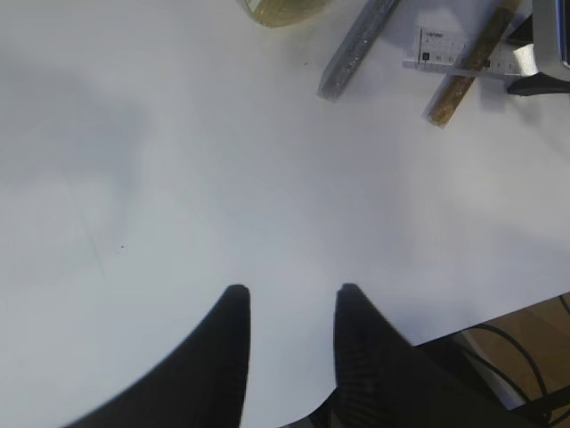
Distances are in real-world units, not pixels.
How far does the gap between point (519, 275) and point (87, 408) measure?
0.342m

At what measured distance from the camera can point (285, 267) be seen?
0.315 m

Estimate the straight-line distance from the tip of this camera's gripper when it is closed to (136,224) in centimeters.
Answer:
19.5

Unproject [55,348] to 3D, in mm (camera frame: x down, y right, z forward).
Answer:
(95, -147, 282)

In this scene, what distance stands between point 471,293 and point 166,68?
11.36 inches

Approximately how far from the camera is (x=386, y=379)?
0.074 metres

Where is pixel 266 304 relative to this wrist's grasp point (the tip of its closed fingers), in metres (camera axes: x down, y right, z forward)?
(0.044, -0.016, 0.194)

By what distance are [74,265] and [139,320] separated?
5.5 cm

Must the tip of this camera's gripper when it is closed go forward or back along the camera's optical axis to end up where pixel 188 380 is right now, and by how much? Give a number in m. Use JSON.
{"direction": "back", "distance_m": 0.047}

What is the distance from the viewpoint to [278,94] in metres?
0.302

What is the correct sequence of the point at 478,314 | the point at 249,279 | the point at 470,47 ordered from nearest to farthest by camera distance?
1. the point at 249,279
2. the point at 470,47
3. the point at 478,314

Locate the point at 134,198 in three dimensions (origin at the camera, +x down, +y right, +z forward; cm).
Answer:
(-0.1, -9.8, 28.5)

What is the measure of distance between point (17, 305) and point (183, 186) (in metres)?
0.124

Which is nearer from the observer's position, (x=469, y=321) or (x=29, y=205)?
(x=29, y=205)

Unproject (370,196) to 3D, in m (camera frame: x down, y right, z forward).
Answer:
(-0.002, 0.064, 0.327)

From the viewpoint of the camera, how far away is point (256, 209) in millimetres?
306

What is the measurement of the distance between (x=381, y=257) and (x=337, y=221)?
46 mm

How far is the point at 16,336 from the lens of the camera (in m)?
0.276

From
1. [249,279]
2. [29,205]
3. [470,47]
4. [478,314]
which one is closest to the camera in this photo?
[29,205]

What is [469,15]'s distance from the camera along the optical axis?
1.091 feet

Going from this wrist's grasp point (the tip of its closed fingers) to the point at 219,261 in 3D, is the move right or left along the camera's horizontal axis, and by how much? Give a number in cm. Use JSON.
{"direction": "left", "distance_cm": 4.8}

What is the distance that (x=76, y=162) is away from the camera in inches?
10.82

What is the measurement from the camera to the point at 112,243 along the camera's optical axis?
0.285m

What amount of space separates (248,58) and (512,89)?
20.4 cm

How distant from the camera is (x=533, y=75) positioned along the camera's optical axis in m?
0.329

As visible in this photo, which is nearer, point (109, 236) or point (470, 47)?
point (109, 236)

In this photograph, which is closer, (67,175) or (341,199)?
(67,175)
